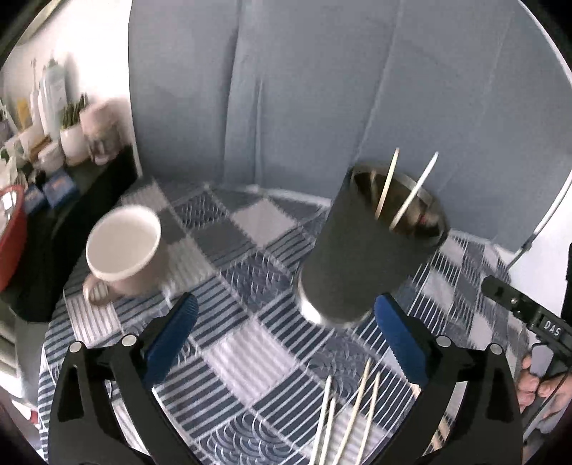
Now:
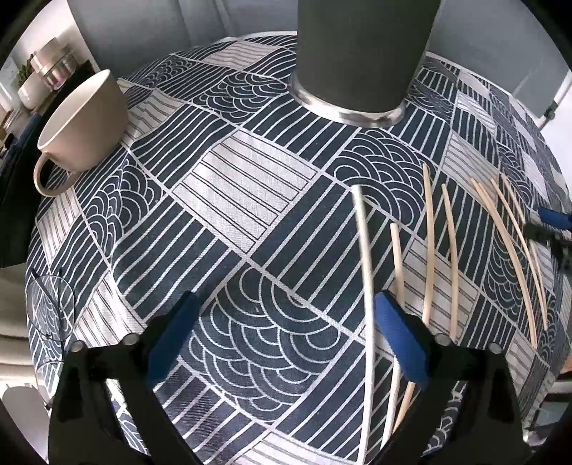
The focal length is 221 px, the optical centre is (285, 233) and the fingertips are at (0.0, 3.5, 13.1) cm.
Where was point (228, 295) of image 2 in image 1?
[235, 423]
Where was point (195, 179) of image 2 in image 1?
[220, 350]
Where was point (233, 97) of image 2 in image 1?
[252, 282]
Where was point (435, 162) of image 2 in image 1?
[378, 356]
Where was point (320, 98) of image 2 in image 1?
[312, 302]
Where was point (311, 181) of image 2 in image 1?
[293, 369]
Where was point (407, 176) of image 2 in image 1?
[353, 369]
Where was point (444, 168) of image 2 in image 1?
[383, 361]
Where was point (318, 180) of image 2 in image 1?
[297, 369]
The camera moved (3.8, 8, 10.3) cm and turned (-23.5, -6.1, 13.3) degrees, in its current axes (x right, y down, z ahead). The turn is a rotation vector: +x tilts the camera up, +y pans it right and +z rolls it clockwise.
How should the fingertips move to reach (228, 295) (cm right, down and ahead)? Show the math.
In image 1: (235, 423)
Lens distortion: large, but it has little effect on this depth
With the camera's turn undone = (235, 423) rotated by (23.5, 6.1, -13.3) degrees = (293, 303)
Disparity in x = 293 − 228 = 65 px
Pixels from centre = 293 − 285 = 8 px
Depth = (focal length × move right − pixels from centre × move ahead) ÷ disparity = (221 × 3.8 − 8 × 10.3) ÷ 65 = (839.8 − 82.4) ÷ 65 = 757.4 ÷ 65 = 11.7 cm
Right of the camera ≈ -3.2 cm
Down from the camera ≈ 3.5 cm
From the fingertips = (right, down, depth) − fingertips = (-3.2, 3.5, 11.7) − (0.0, 3.5, 13.1) = (-3.2, 0.0, -1.4) cm
Would closing now pinch that exact spot? maybe
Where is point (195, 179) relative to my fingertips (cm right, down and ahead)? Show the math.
In image 1: (220, 350)
Lens distortion: too large to triangulate
Estimated depth ≈ 14.2 cm
Right of the camera ≈ -6.3 cm
Down from the camera ≈ -3.8 cm
From the fingertips = (right, down, depth) − fingertips = (-6.3, -3.8, 14.2) − (0.0, 3.5, 13.1) = (-6.3, -7.3, 1.1) cm
Would closing now pinch that exact spot? no
